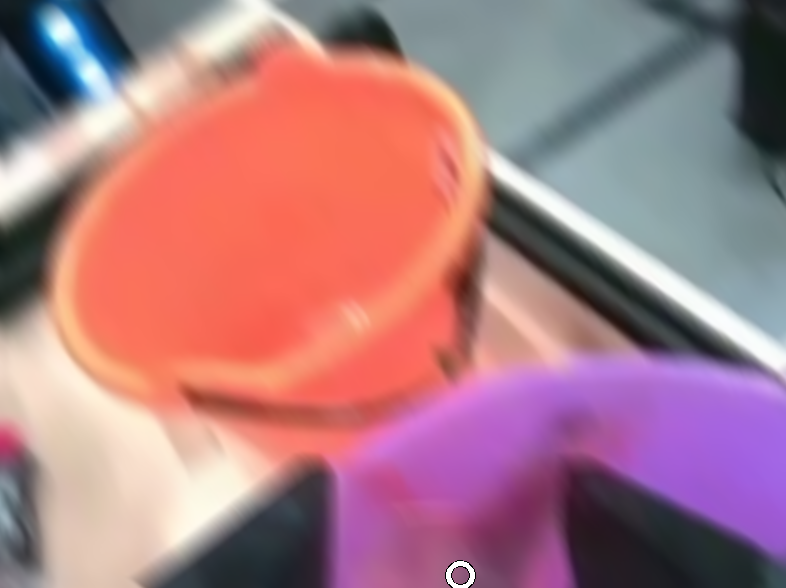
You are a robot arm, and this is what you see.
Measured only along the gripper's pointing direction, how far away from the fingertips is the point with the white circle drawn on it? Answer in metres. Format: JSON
{"estimate_m": 0.11}

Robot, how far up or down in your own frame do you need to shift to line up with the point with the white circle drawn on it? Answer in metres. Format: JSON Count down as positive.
{"down_m": 0.09}

